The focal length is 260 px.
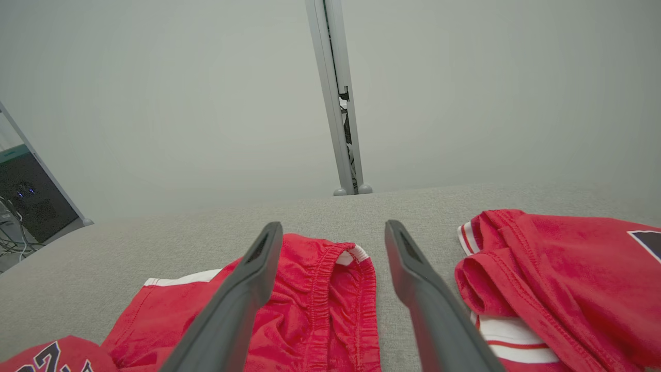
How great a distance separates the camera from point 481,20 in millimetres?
502

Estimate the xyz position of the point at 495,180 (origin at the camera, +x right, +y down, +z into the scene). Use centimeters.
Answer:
(44.3, -6.9, 66.1)

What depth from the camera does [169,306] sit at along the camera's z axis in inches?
10.06

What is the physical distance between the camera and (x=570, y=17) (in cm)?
46.9

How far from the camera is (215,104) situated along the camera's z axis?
659 millimetres

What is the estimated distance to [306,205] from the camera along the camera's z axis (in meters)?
0.429

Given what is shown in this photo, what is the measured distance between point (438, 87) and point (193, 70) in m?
0.595

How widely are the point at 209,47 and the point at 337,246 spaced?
62.5cm

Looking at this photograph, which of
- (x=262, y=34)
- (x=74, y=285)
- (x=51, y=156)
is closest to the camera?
(x=74, y=285)

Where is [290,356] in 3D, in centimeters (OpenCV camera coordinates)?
(-2.7, 10.9, 18.1)

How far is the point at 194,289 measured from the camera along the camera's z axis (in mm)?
266

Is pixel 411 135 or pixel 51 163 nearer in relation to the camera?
pixel 411 135

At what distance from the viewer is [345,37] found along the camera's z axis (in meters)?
0.560

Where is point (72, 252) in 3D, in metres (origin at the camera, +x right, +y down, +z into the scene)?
(-0.471, 0.084, 0.449)

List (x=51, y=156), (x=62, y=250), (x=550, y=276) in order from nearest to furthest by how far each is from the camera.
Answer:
1. (x=550, y=276)
2. (x=62, y=250)
3. (x=51, y=156)

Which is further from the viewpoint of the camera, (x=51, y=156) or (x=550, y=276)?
(x=51, y=156)

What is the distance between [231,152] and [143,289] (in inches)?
19.71

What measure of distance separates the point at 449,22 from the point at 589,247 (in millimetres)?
526

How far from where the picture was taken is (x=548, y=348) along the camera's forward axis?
0.159 m

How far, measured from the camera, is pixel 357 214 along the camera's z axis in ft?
1.204

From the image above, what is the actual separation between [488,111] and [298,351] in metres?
0.653

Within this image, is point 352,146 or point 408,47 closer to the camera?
point 408,47

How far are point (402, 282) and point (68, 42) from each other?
973 millimetres
